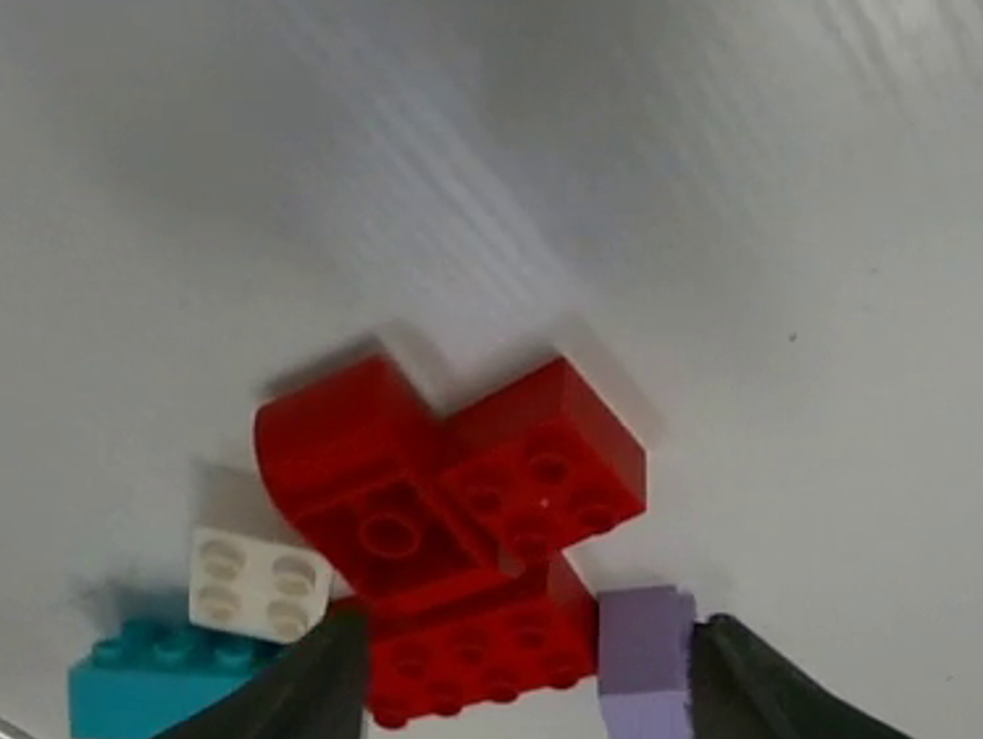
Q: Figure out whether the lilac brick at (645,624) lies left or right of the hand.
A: Right
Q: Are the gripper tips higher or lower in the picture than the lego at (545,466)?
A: Lower
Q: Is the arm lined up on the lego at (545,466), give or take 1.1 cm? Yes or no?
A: No
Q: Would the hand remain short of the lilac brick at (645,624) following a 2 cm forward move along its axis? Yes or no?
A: Yes
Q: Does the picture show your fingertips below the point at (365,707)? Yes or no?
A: No
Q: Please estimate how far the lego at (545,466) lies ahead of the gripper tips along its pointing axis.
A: 5.4 cm
